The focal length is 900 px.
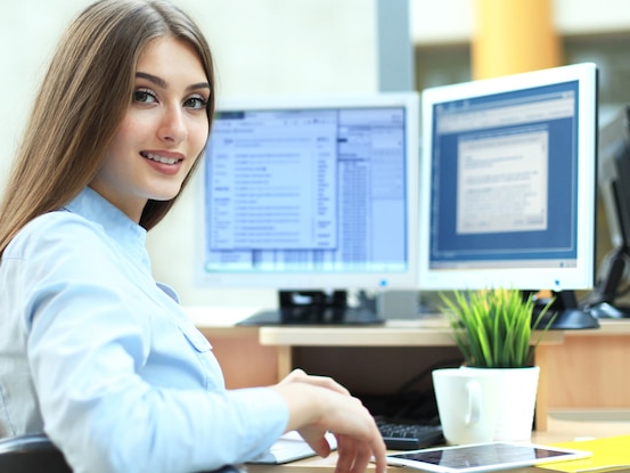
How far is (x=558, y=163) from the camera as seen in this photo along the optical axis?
59.6 inches

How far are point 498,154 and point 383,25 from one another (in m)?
0.70

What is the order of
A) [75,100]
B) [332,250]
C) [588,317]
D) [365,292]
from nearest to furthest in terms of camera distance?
[75,100]
[588,317]
[332,250]
[365,292]

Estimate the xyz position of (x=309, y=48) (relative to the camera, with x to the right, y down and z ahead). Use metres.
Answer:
(-0.04, -1.22, 5.83)

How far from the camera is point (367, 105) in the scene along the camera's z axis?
175cm

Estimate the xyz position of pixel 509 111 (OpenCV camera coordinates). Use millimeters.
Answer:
(343, -221, 1587)

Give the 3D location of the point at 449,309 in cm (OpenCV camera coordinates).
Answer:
(22, 12, 146)

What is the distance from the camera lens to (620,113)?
203 centimetres

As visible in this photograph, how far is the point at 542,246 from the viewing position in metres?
1.53

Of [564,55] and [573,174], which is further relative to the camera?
[564,55]

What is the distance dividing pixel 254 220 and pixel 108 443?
1045 mm

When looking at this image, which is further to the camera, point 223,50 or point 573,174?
point 223,50

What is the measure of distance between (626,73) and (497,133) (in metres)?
4.37

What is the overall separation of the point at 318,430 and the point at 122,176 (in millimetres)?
380

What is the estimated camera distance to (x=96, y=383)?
746mm

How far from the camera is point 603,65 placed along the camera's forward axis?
5.67 meters

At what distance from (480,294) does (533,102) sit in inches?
14.2

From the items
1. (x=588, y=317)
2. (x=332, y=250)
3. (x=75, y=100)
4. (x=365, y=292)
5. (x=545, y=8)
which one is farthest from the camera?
(x=545, y=8)

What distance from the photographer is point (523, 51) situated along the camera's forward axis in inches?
206

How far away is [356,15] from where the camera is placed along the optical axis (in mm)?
5888

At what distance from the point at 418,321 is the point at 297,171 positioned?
15.2 inches

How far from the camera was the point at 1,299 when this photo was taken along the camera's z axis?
926 millimetres

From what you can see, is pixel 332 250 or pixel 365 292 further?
pixel 365 292
